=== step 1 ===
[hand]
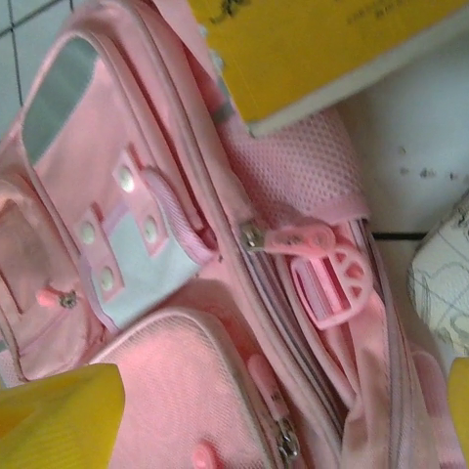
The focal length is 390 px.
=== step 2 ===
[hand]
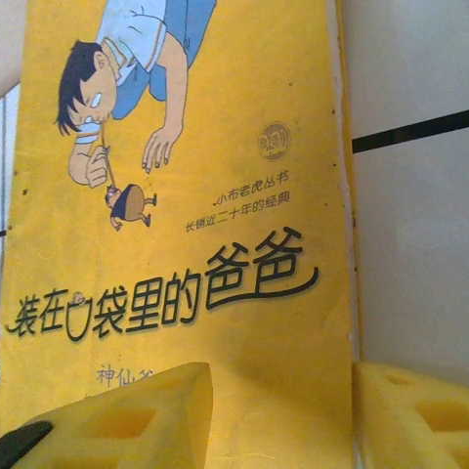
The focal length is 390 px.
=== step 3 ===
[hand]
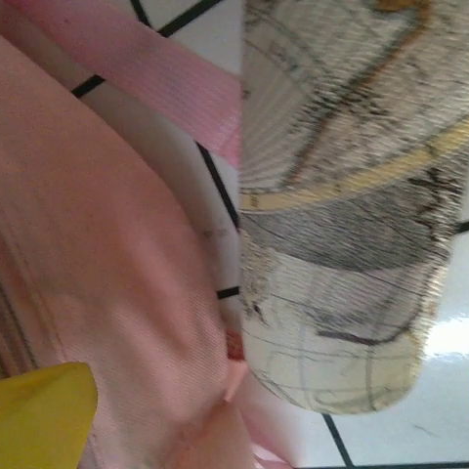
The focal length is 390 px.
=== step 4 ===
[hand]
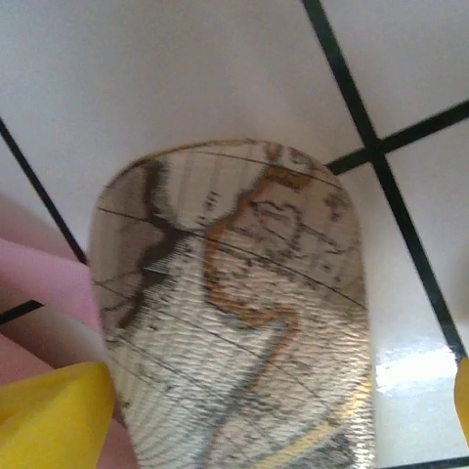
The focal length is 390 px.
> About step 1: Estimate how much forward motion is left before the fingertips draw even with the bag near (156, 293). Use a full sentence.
Projected onto the approach axis, the distance from the fingertips to the bag near (156, 293) comes to 11 centimeters.
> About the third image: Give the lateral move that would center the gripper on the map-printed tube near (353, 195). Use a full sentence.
Seen from the wrist camera, the map-printed tube near (353, 195) is offset from the fingertips by 2 centimeters to the right.
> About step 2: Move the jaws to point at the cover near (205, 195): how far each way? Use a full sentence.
To face the cover near (205, 195) head-on, the hand should translate 2 centimeters to the left and 3 centimeters up.
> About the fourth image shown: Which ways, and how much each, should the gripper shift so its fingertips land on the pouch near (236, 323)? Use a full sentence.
Measured from the fingertips in the gripper frame, the pouch near (236, 323) lies 1 centimeter to the left, 2 centimeters up and 1 centimeter back.
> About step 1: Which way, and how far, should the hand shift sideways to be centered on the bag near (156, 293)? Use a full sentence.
The lateral offset of the bag near (156, 293) from the gripper fingertips is 7 centimeters to the left.
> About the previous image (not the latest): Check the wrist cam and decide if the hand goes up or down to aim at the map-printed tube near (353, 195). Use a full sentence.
To face the map-printed tube near (353, 195) head-on, the arm should shift in its camera frame up.
